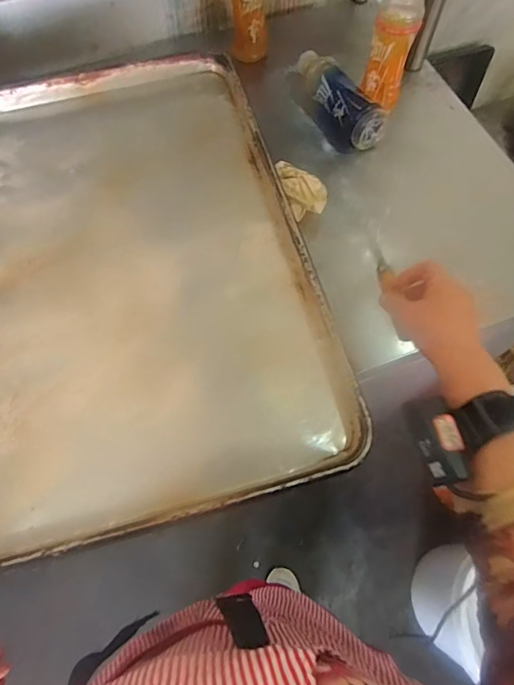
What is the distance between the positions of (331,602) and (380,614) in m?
0.13

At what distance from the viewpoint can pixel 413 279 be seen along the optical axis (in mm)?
470

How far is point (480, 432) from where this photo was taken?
0.36 metres

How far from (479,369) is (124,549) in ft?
3.89

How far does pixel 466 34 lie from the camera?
1153 mm

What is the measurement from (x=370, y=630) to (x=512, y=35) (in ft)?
5.42

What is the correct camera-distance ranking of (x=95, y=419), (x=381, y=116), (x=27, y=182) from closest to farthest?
(x=95, y=419) → (x=27, y=182) → (x=381, y=116)

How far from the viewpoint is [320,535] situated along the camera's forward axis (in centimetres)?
126.5

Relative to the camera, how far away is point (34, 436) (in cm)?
42.6

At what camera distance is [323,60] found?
2.508 ft

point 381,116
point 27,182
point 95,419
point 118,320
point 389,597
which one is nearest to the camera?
point 95,419

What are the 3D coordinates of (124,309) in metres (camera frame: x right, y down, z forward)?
(-0.147, -0.037, 0.480)

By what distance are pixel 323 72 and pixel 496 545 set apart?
0.75 meters

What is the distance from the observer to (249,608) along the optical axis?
14.58 inches

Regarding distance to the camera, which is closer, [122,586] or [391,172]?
[391,172]

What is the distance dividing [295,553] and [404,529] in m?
0.31

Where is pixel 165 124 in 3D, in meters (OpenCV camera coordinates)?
(-0.127, -0.303, 0.593)

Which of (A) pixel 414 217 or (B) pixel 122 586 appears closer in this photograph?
(A) pixel 414 217

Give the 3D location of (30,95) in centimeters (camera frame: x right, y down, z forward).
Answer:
(-32.0, -34.8, 59.9)

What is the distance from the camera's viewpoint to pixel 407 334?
440mm

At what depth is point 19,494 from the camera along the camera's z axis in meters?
0.41

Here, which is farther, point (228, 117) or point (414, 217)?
point (414, 217)

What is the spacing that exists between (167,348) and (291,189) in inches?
14.54
